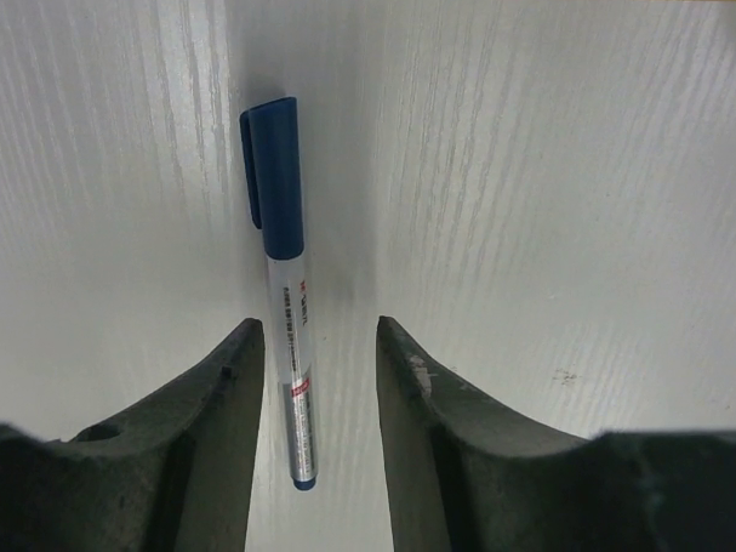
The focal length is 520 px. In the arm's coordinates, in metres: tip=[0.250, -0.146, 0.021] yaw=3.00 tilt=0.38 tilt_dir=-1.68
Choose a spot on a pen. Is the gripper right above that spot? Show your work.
Pen: pixel (268, 121)
Spot straight below the gripper: (318, 306)
Gap right in the picture ≈ -0.010 m
Gap up in the picture ≈ 0.058 m
Picture right, in the arm's axes = (cos(yaw), sin(yaw)) = (cos(3.00), sin(3.00)) = (-0.990, 0.141)
Picture up, in the arm's axes = (-sin(yaw), cos(yaw)) = (-0.141, -0.990)
Move = gap right · picture right + gap up · picture up = -0.010 · (-0.990, 0.141) + 0.058 · (-0.141, -0.990) = (0.002, -0.059) m
Goal = tip + move = (0.250, -0.146) + (0.002, -0.059) = (0.252, -0.205) m
Length of the move = √(0.002² + (-0.059)²) = 0.059 m
Lined up (within 0.02 m)? 0.059 ≥ 0.02, so no
